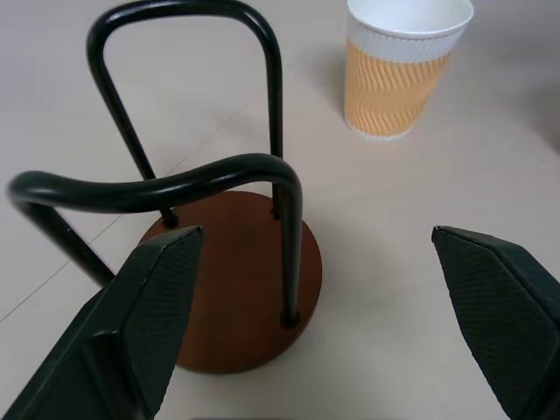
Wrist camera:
Checking: how far is pixel (32, 298) from pixel (390, 132) in mm? Leave out the unit.
259
Let me check the distance from pixel (298, 358) to pixel (308, 364). I need it in mm. Leave out the unit.
5
Depth reading at pixel (298, 358) in mm? Leave out the unit.
169
Which is the more faraway one, pixel (390, 132) or pixel (316, 314)?
pixel (390, 132)
Given 110 mm, is pixel (428, 127) nearer the camera than that?
no
